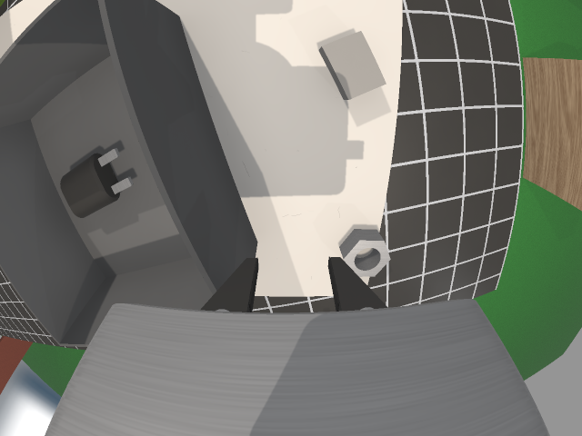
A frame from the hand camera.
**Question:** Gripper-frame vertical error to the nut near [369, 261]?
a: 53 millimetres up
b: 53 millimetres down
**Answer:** b: 53 millimetres down

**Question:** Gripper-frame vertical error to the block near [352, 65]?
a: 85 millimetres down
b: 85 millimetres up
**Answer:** b: 85 millimetres up

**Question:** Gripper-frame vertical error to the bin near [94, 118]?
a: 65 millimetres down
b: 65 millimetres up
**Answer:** b: 65 millimetres up

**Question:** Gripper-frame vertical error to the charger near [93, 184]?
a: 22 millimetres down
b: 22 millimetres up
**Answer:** b: 22 millimetres up

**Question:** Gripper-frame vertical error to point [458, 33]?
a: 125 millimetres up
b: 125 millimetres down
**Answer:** a: 125 millimetres up

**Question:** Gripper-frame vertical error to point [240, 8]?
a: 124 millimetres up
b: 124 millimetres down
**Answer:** a: 124 millimetres up

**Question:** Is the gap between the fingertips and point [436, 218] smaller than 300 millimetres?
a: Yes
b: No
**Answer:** a: Yes

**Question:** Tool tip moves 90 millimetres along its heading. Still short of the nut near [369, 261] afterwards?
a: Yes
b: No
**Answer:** b: No

